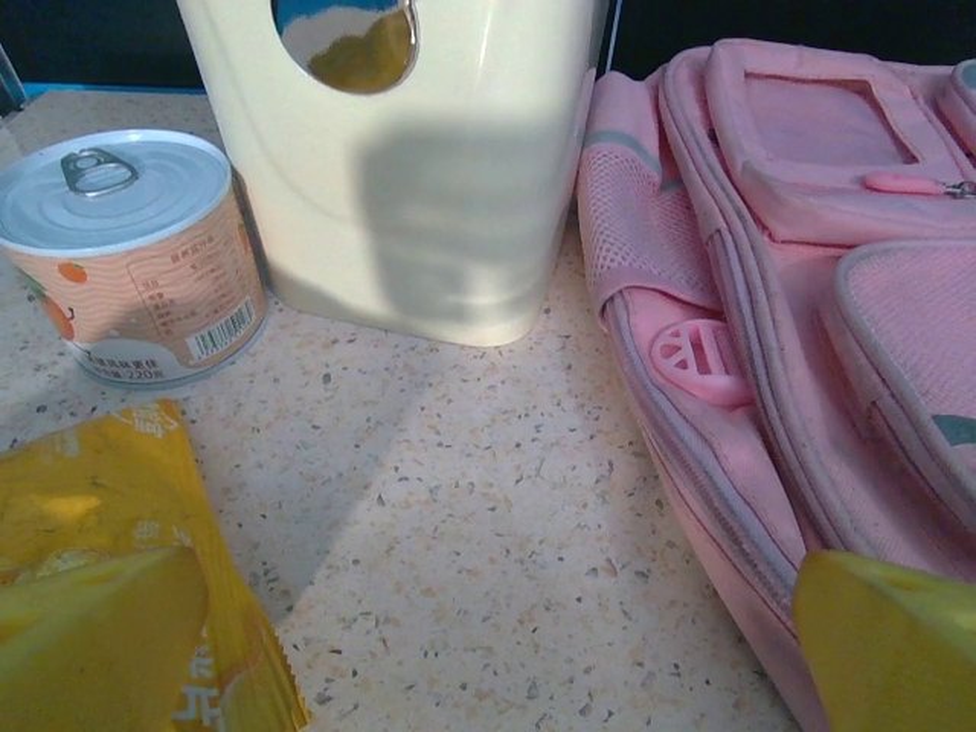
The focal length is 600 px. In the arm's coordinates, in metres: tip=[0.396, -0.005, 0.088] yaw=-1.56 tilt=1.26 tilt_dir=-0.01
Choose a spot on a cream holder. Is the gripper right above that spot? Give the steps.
Cream holder: at (404, 160)
Spot straight below the gripper: (477, 718)
Error right in the image ≈ -0.029 m
Error up in the image ≈ 0.131 m
Image right, in the arm's axes = (cos(yaw), sin(yaw)) = (cos(-1.56), sin(-1.56)) = (0.011, -1.000)
Image up, in the arm's axes = (-sin(yaw), cos(yaw)) = (1.000, 0.011)
Move = error right × image right + error up × image up = -0.029 × (0.011, -1.000) + 0.131 × (1.000, 0.011) = (0.131, 0.030) m
Target = tip + move = (0.396, -0.005) + (0.131, 0.030) = (0.527, 0.025) m
Length of the move = √(0.131² + 0.030²) = 0.134 m
Lined up (within 0.02 m)? 0.134 ≥ 0.02, so no
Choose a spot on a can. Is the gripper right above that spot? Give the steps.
Can: at (130, 252)
Spot straight below the gripper: (477, 718)
Error right in the image ≈ -0.109 m
Error up in the image ≈ 0.105 m
Image right, in the arm's axes = (cos(yaw), sin(yaw)) = (cos(-1.56), sin(-1.56)) = (0.011, -1.000)
Image up, in the arm's axes = (-sin(yaw), cos(yaw)) = (1.000, 0.011)
Move = error right × image right + error up × image up = -0.109 × (0.011, -1.000) + 0.105 × (1.000, 0.011) = (0.104, 0.110) m
Target = tip + move = (0.396, -0.005) + (0.104, 0.110) = (0.500, 0.105) m
Length of the move = √(0.104² + 0.110²) = 0.151 m
Lined up (within 0.02 m)? 0.151 ≥ 0.02, so no
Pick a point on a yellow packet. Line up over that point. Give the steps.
Yellow packet: at (115, 490)
Spot straight below the gripper: (477, 718)
Error right in the image ≈ -0.088 m
Error up in the image ≈ 0.034 m
Image right, in the arm's axes = (cos(yaw), sin(yaw)) = (cos(-1.56), sin(-1.56)) = (0.011, -1.000)
Image up, in the arm's axes = (-sin(yaw), cos(yaw)) = (1.000, 0.011)
Move = error right × image right + error up × image up = -0.088 × (0.011, -1.000) + 0.034 × (1.000, 0.011) = (0.033, 0.088) m
Target = tip + move = (0.396, -0.005) + (0.033, 0.088) = (0.429, 0.083) m
Length of the move = √(0.033² + 0.088²) = 0.094 m
Already lined up (within 0.02 m)? 0.094 ≥ 0.02, so no
